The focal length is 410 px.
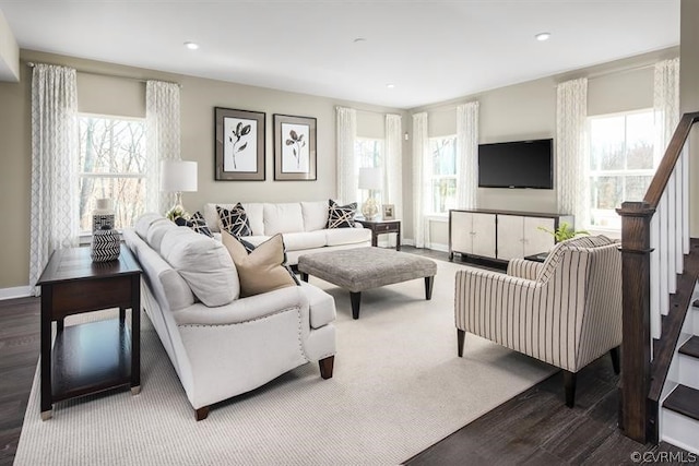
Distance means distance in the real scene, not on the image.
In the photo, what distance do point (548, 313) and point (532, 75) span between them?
4364 millimetres

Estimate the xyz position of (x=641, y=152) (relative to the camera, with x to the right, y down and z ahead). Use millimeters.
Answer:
(3393, -939, 4773)

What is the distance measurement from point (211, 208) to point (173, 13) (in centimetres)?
246

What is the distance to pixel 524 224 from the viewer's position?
5445 millimetres

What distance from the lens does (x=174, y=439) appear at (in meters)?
1.96

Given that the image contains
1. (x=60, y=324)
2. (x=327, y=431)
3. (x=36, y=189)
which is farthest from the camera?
(x=36, y=189)

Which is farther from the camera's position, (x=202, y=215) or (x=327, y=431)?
(x=202, y=215)

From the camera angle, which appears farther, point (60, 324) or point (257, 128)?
point (257, 128)

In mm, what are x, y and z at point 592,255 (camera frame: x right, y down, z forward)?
(1262, 119, 2135)

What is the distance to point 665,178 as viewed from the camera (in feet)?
6.55

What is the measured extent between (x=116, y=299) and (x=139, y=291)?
0.39 ft

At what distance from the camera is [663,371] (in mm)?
1930

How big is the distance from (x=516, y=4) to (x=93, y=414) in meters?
4.10

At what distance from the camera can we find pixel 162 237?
257 centimetres

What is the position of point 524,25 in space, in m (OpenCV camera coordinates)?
(1.62, -1.92, 3.81)

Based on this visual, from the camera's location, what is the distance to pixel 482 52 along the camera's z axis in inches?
180

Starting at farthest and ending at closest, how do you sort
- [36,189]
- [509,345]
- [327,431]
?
1. [36,189]
2. [509,345]
3. [327,431]

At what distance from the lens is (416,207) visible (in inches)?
303

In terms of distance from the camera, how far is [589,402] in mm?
2256

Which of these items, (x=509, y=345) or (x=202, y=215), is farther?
(x=202, y=215)

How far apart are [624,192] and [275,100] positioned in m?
4.79

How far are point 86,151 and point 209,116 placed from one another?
1.51m

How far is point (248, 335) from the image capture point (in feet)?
7.29
